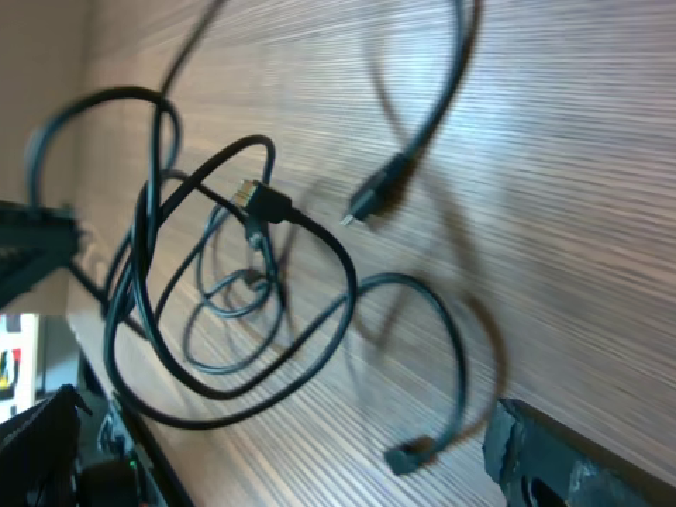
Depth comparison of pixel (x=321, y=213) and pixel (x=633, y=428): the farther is pixel (x=321, y=213).
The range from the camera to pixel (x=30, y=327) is 185.1 centimeters.
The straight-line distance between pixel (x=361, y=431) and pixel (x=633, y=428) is 14.8 centimeters.
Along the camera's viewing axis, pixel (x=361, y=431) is 28.7 centimeters out.
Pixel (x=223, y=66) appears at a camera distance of 41.1 centimeters.
